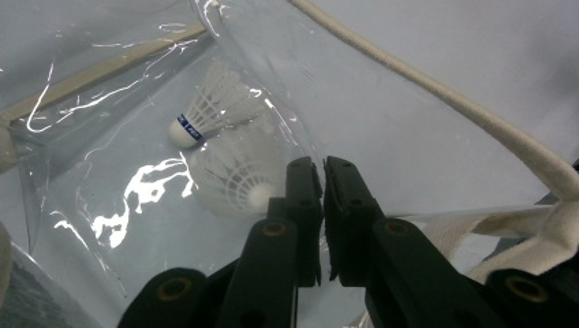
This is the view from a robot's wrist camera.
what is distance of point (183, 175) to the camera 0.263 m.
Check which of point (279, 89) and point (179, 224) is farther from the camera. I think point (279, 89).
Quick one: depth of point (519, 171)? The depth is 0.365 m.
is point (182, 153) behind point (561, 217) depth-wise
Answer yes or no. Yes.
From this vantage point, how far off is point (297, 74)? Maybe 0.308 m.
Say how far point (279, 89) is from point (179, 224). Around 0.160 m.
